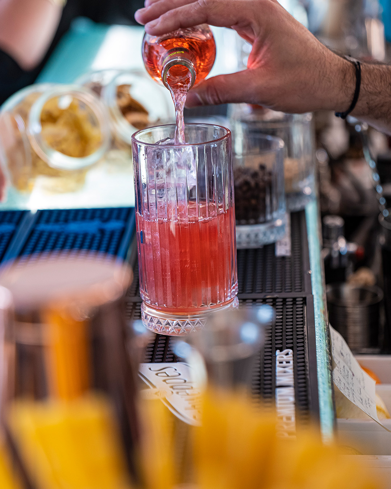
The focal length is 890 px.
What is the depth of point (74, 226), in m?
0.839
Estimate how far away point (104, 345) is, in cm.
41.0
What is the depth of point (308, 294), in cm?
67.5
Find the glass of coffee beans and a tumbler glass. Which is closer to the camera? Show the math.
Glass of coffee beans: pixel (258, 187), depth ≈ 77.3 cm
Tumbler glass: pixel (184, 226), depth ≈ 60.7 cm
Comparison: 60.7 < 77.3
Closer to the camera: tumbler glass
